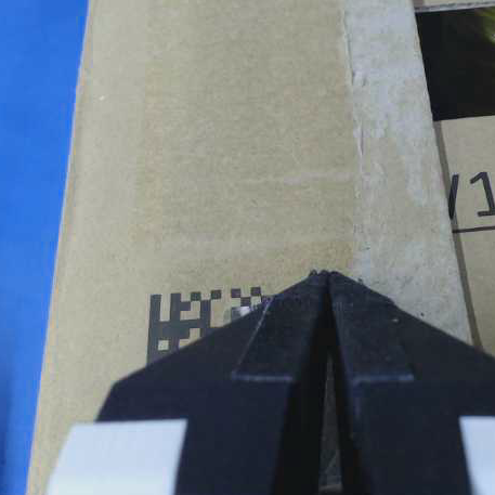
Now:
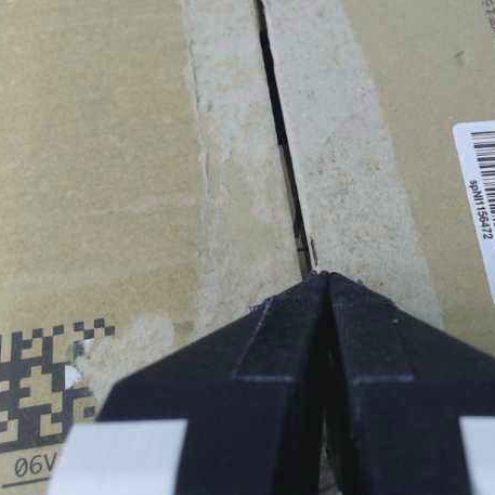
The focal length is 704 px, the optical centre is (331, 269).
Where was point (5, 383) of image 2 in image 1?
[165, 343]
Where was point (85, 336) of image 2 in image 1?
[241, 303]
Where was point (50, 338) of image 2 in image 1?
[208, 302]
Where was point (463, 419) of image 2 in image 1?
on the gripper
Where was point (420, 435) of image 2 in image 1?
on the gripper
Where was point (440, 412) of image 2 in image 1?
on the gripper
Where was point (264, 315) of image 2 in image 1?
on the gripper
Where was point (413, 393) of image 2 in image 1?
on the gripper
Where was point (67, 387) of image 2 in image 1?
hidden
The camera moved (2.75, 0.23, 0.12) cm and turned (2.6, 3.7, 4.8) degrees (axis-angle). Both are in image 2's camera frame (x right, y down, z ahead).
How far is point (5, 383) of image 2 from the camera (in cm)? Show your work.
In image 1: (165, 343)
Lens distortion: small
With the camera's turn undone = (165, 343) rotated by (-2.6, -3.7, -4.8) degrees = (123, 393)
Disparity in x = 123 − 5 = 118 px
Pixels from centre = 123 − 331 = -208 px
Depth = (focal length × move right − pixels from centre × move ahead) ÷ disparity = (704 × 2.75 − (-208) × 0.12) ÷ 118 = (1936 − (-24.96)) ÷ 118 = 1960.96 ÷ 118 = 16.6 cm
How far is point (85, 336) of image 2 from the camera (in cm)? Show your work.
In image 1: (241, 303)
Lens distortion: small
With the camera's turn undone = (241, 303) rotated by (-2.6, -3.7, -4.8) degrees = (199, 345)
Disparity in x = 199 − 85 = 114 px
Pixels from centre = 199 − 331 = -132 px
Depth = (focal length × move right − pixels from centre × move ahead) ÷ disparity = (704 × 2.75 − (-132) × 0.12) ÷ 114 = (1936 − (-15.84)) ÷ 114 = 1951.84 ÷ 114 = 17.1 cm
